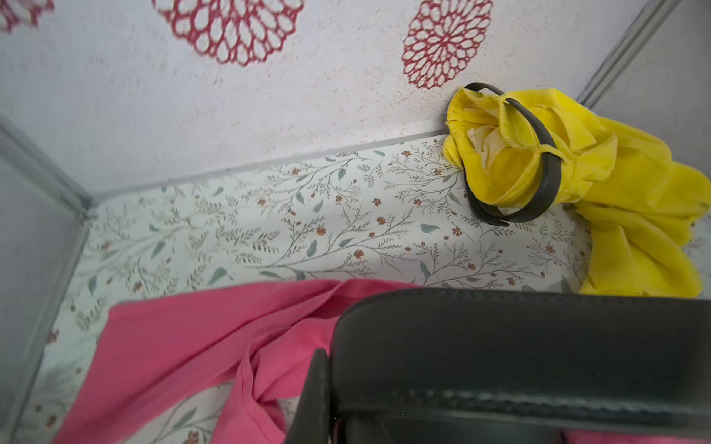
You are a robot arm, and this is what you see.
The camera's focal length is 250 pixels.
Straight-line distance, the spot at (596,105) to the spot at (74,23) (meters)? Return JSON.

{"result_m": 1.034}

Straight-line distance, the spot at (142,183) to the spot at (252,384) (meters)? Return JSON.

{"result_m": 0.455}

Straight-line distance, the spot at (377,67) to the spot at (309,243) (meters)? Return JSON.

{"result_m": 0.329}

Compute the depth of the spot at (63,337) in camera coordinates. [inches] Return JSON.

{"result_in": 13.3}

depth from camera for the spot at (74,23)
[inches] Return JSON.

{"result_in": 12.3}

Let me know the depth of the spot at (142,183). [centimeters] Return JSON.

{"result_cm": 49.8}

